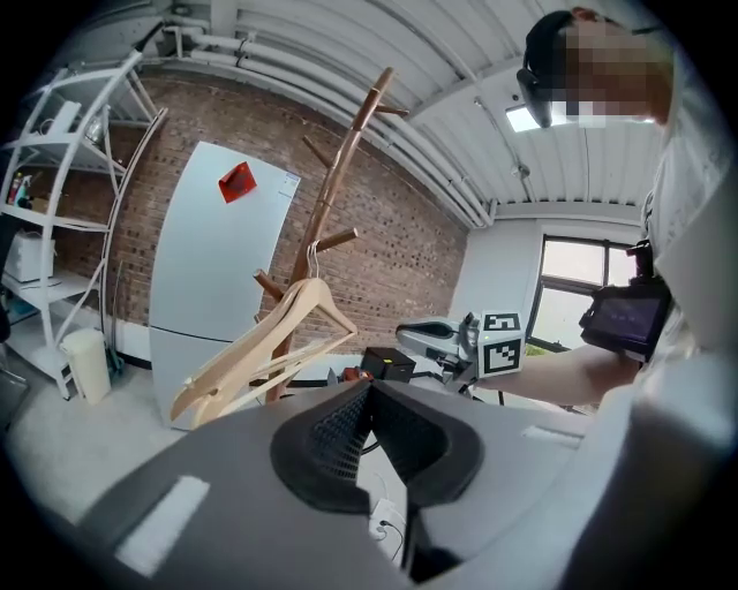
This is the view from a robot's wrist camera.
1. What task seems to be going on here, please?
Someone seems to be using hand-held grippers to handle clothes hangers at a coat stand.
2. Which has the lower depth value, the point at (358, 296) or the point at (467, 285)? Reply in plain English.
The point at (358, 296) is closer.
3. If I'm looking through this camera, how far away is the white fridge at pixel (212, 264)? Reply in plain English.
Approximately 1.9 feet.
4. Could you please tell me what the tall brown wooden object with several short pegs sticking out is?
A wooden coat stand
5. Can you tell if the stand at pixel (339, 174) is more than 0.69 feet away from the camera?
yep
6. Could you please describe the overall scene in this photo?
This is a wide, fisheye view of an indoor room with a brick wall, a white ceiling with exposed pipes, and a window on the right. A wooden coat stand with hangers is in the middle, with a tall pale fridge and a metal shelf rack to the left. A person wearing a dark cap is on the right, and dark gripper jaws are visible in the foreground.
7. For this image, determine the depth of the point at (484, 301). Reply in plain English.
The point at (484, 301) sits about 7.4 feet away.
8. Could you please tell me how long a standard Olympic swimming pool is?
50 metres
